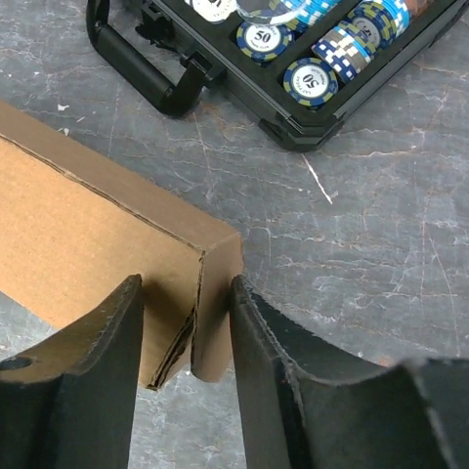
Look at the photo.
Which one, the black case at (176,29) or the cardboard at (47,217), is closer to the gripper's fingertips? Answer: cardboard
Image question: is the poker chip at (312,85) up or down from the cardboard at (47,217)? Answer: up
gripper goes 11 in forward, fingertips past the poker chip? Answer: yep
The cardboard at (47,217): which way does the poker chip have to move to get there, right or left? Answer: left
